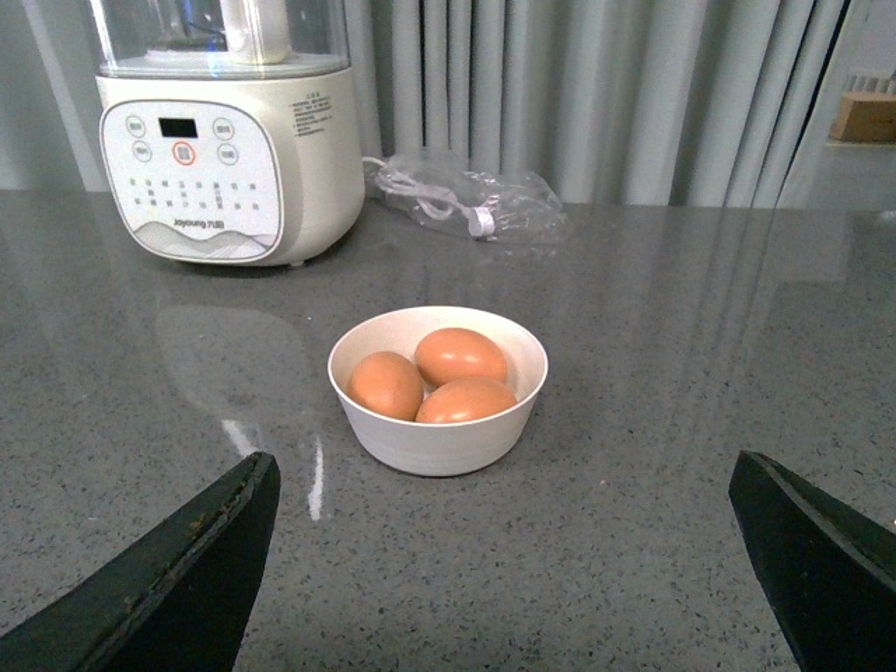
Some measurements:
Right now, the round white bowl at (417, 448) is 17.4 centimetres from the gripper tips.
Lining my fingers up with the egg at (384, 381) takes a sideways move of 4.3 centimetres to the left.
Ignoring sideways offset, the egg at (384, 381) is ahead of the fingertips along the tool axis by 16.8 centimetres.
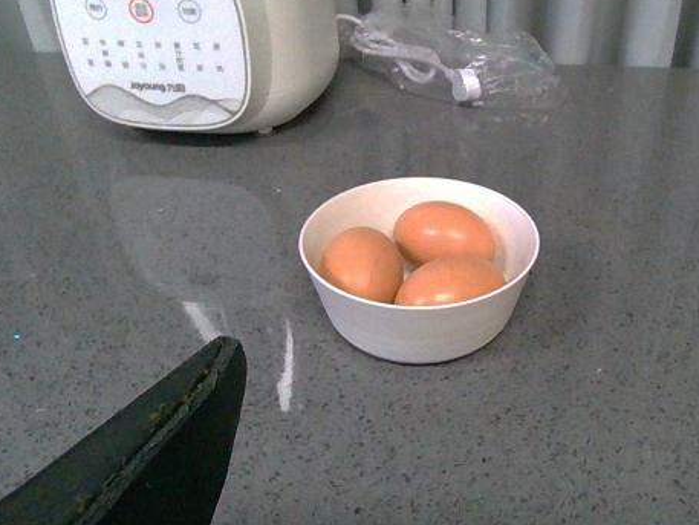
Right now, the egg at (360, 262) is 19.7 centimetres from the gripper tips.
Lining my fingers up with the round white bowl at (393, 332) takes a sideways move of 2.5 centimetres to the left.
Ignoring sideways offset, the round white bowl is ahead of the fingertips along the tool axis by 13.2 centimetres.
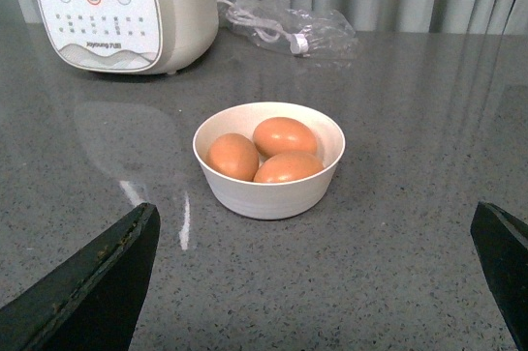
Right now, the round white bowl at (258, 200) is 17.4 centimetres from the gripper tips.
Lining my fingers up with the egg at (232, 154) takes a sideways move of 4.3 centimetres to the left.
Ignoring sideways offset, the egg at (232, 154) is ahead of the fingertips along the tool axis by 16.8 centimetres.
